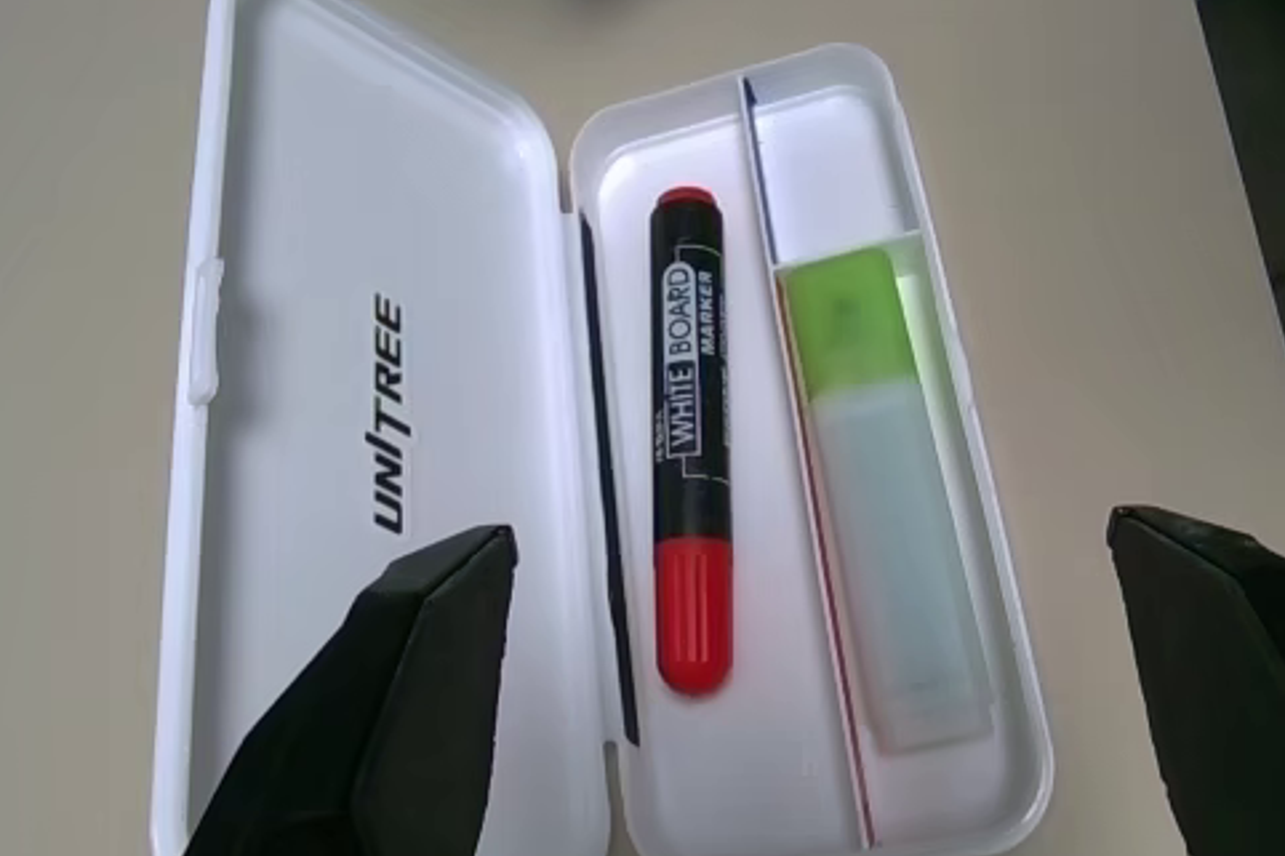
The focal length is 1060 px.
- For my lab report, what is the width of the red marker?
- A grasp on the red marker requires a jaw opening of about 17mm.
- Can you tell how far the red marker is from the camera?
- The estimated depth of the red marker from the camera is 235mm.
